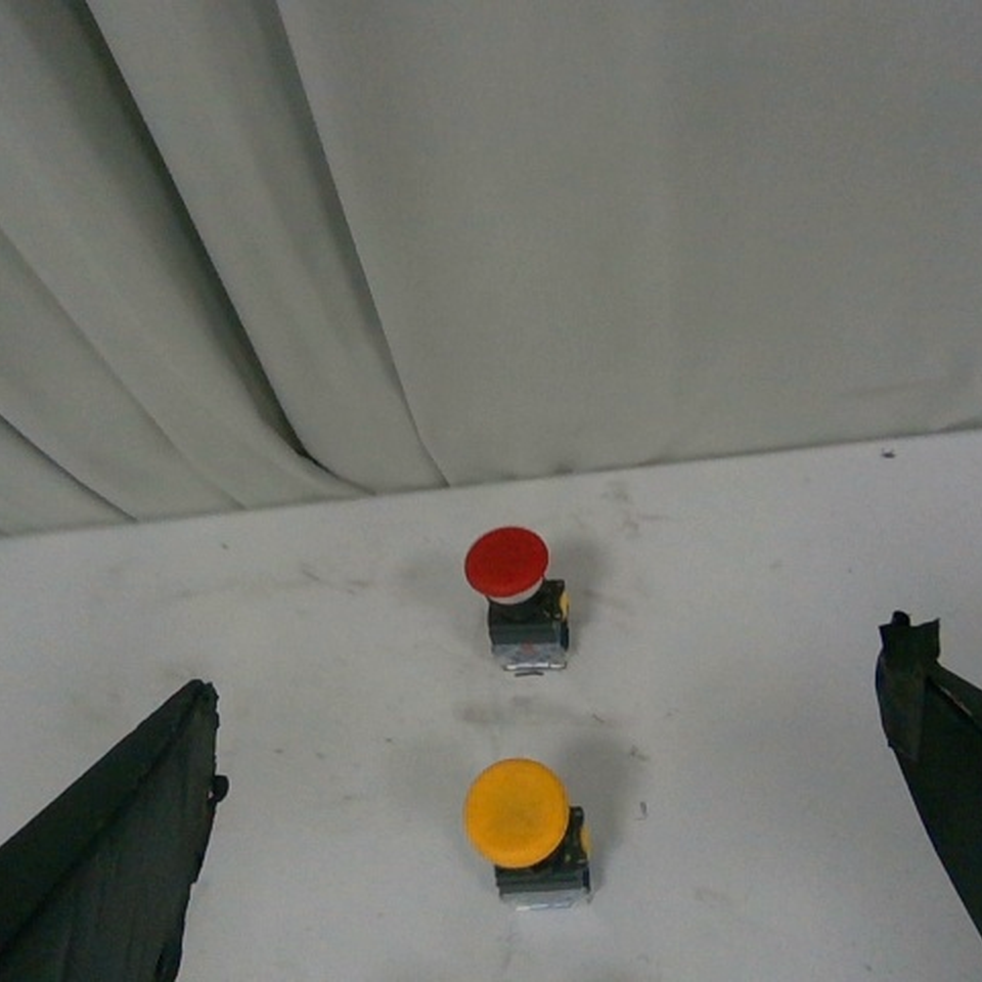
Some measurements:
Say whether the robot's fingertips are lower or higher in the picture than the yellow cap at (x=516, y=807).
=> The robot's fingertips are higher in the picture.
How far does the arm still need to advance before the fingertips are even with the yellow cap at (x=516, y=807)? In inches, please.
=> 4.7 inches in the pointing direction.
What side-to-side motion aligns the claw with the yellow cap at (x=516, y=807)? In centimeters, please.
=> Should be 1.5 centimeters right.
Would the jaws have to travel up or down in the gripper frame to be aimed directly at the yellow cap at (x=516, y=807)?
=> The gripper should go down.
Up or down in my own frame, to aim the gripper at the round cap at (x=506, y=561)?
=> It's down.
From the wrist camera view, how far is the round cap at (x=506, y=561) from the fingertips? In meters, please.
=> 0.263 meters in a straight line.
